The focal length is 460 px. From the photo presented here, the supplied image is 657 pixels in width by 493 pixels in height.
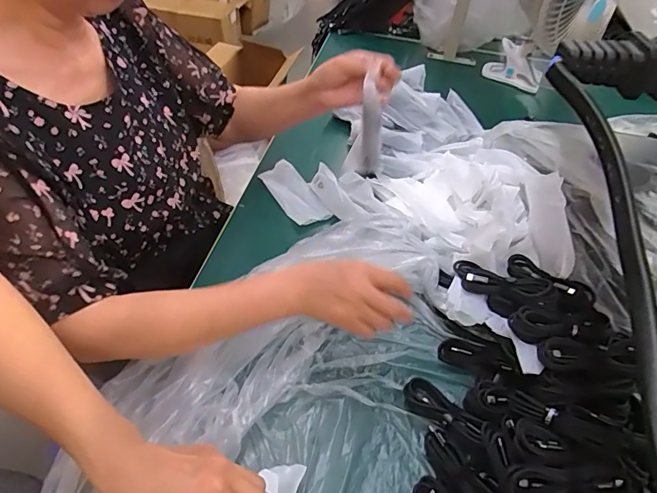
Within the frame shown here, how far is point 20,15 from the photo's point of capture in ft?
1.417

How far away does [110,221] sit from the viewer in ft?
1.809

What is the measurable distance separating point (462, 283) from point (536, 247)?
10.7 centimetres

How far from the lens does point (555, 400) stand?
465 millimetres

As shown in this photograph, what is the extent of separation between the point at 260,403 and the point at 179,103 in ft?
1.380

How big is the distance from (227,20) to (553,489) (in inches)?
84.04

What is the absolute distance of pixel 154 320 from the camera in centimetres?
46.3

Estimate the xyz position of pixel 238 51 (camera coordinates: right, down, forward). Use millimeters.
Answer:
(-364, -786, 1866)

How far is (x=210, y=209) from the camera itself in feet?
2.556

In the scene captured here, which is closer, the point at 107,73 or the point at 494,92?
the point at 107,73

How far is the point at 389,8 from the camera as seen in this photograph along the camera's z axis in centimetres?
105.0

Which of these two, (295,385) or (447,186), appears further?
(447,186)

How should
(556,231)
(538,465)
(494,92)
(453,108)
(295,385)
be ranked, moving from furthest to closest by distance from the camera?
(494,92) → (453,108) → (556,231) → (295,385) → (538,465)

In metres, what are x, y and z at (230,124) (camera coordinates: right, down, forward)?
(-0.158, -0.196, 0.743)

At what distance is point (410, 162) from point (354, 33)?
1.657 ft

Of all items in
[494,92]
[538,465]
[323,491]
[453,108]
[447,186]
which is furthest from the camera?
[494,92]

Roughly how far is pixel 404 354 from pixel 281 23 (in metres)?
2.395

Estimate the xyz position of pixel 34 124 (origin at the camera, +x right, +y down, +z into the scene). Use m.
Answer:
(-0.297, -0.123, 0.468)

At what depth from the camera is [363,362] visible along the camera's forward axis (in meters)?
0.560

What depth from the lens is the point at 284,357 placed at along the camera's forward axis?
1.771 ft

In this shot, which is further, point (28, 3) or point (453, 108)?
point (453, 108)

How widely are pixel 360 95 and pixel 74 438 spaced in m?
0.484

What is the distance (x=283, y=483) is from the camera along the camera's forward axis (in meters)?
0.447
